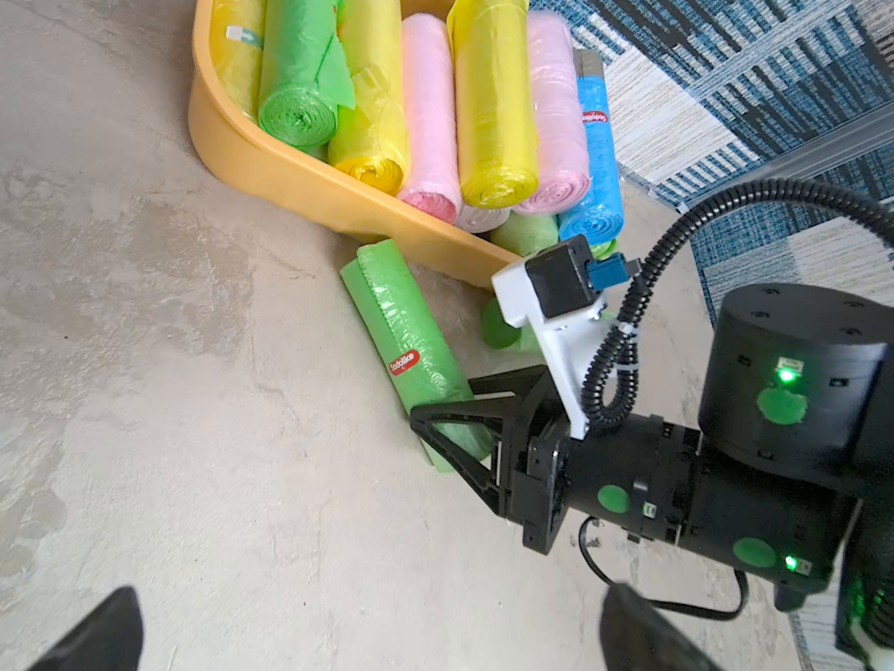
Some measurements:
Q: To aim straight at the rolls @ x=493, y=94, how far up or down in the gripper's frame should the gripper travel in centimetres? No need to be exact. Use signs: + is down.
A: -7
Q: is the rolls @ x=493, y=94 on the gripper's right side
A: yes
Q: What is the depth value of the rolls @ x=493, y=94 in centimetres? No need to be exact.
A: 30
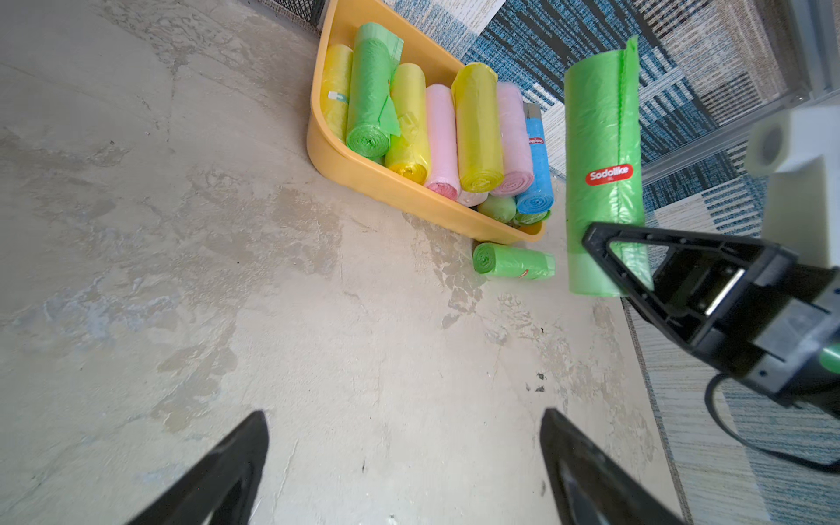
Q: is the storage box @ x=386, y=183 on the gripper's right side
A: no
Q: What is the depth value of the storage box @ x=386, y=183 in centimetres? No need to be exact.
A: 30
